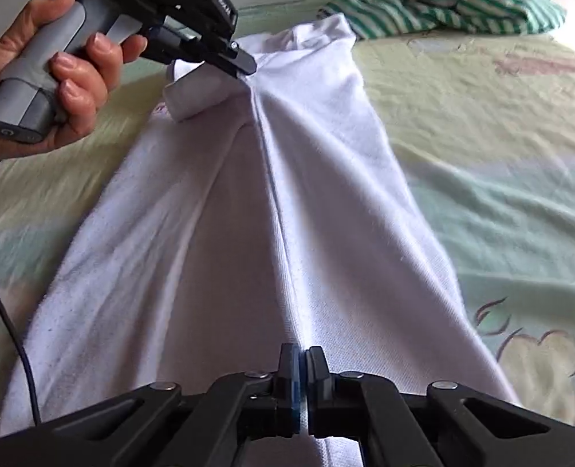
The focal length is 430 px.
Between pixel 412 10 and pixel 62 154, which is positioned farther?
pixel 412 10

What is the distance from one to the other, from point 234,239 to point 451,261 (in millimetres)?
127

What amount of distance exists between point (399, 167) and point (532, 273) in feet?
0.388

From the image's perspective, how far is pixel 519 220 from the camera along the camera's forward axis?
0.238 m

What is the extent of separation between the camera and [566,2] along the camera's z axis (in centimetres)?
69.0

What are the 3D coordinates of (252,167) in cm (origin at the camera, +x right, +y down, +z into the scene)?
(-2.5, -4.6, 29.6)

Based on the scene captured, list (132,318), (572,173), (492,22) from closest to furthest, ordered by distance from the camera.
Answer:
(132,318) → (572,173) → (492,22)

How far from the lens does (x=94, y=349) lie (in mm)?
211

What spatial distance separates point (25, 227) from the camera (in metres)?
0.325

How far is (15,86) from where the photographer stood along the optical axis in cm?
19.1

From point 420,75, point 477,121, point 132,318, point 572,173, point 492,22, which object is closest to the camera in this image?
point 132,318

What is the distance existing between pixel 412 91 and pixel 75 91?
0.994 feet

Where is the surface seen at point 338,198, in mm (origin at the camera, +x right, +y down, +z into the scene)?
(29, -20, 244)

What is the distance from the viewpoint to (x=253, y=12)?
0.718 metres

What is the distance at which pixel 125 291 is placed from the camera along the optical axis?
0.238 meters

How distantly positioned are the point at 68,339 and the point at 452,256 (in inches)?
8.79

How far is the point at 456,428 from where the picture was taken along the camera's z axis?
67 mm

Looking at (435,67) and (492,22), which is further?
(492,22)

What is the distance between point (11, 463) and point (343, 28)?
528 mm

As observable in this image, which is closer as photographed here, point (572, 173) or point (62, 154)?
point (572, 173)

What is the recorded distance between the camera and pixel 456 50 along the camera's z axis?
0.462 metres

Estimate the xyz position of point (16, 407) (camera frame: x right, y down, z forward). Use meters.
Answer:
(-0.154, 0.096, 0.189)

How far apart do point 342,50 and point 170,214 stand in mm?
267
